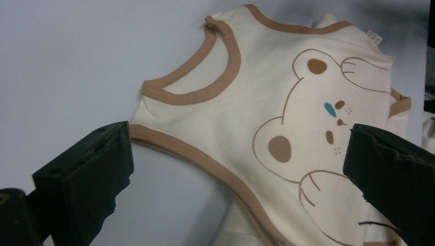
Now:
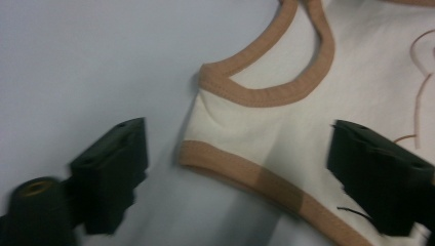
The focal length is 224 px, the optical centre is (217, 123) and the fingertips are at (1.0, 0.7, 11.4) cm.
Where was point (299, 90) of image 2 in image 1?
[209, 93]
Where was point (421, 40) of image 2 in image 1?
[300, 56]
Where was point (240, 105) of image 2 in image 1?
[168, 104]
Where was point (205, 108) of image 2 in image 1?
[145, 106]
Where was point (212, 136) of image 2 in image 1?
[148, 122]
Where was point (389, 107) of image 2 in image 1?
[269, 100]
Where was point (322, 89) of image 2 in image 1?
[227, 92]
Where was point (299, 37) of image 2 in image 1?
[216, 59]
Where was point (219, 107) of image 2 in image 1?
[154, 105]
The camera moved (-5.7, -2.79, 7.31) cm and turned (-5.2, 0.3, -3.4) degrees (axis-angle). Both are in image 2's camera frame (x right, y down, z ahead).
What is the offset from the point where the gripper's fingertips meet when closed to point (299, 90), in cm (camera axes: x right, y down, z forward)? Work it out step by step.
Match in image 1: (209, 93)
Lens distortion: small
With the camera's turn undone = (209, 93) rotated by (5.2, -0.3, 3.4) degrees = (210, 72)
Disparity in x = 210 - 299 = -89 px
Pixels from centre = 210 - 217 = -7 px
Depth = (focal length · move right - pixels from centre · move ahead) / disparity = (224 · (-5.7) - (-7) · 7.31) / (-89) = (-1276.8 - (-51.17)) / (-89) = -1225.63 / (-89) = 13.8 cm
Right of the camera = (x - centre x) · depth / focal length = (299 - 217) · 13.8 / 224 = 5.1 cm
Down from the camera = (y - centre y) · depth / focal length = (90 - 123) · 13.8 / 224 = -2.0 cm
Offset = (right, down, depth) - fingertips = (5.1, -2.0, 13.8) - (1.0, 0.7, 11.4) = (4.1, -2.7, 2.4) cm
Would closing now pinch that exact spot? no
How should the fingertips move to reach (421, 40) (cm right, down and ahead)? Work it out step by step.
Match in image 1: (300, 56)
Lens distortion: small
With the camera's turn undone = (300, 56) rotated by (5.2, -0.3, 3.4) degrees = (306, 39)
Disparity in x = 306 - 421 = -115 px
Pixels from centre = 306 - 217 = 89 px
Depth = (focal length · move right - pixels from centre · move ahead) / disparity = (224 · (-5.7) - 89 · 7.31) / (-115) = (-1276.8 - 650.59) / (-115) = -1927.39 / (-115) = 16.8 cm
Right of the camera = (x - centre x) · depth / focal length = (421 - 217) · 16.8 / 224 = 15.3 cm
Down from the camera = (y - centre y) · depth / focal length = (40 - 123) · 16.8 / 224 = -6.2 cm
Offset = (right, down, depth) - fingertips = (15.3, -6.2, 16.8) - (1.0, 0.7, 11.4) = (14.3, -6.9, 5.4) cm
Would closing now pinch that exact spot? no
